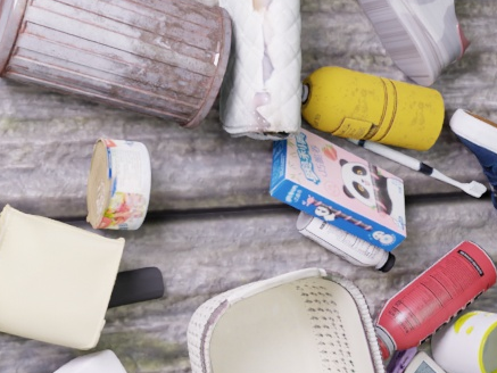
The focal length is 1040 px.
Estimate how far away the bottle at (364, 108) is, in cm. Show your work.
Opposite edges: (304, 94), (442, 125)
True size across the line of sight: about 15.1 cm
Apparent size = sqrt((442 - 304)^2 + (125 - 94)^2) = 141 px
Depth = focal length * true size / apparent size = 1040 * 15.1 / 141 = 111.4 cm
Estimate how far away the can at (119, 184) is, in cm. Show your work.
Opposite edges: (118, 139), (118, 229)
True size across the line of sight: about 8.5 cm
Apparent size = 229 - 139 = 90 px
Depth = focal length * true size / apparent size = 1040 * 8.5 / 90 = 98.2 cm
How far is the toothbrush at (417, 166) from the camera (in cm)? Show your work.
Opposite edges: (346, 138), (485, 193)
True size across the line of sight: about 16.8 cm
Apparent size = sqrt((485 - 346)^2 + (193 - 138)^2) = 149 px
Depth = focal length * true size / apparent size = 1040 * 16.8 / 149 = 117.3 cm
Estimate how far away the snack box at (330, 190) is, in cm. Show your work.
Opposite edges: (272, 155), (405, 220)
True size across the line of sight: about 15.6 cm
Apparent size = sqrt((405 - 272)^2 + (220 - 155)^2) = 148 px
Depth = focal length * true size / apparent size = 1040 * 15.6 / 148 = 109.6 cm
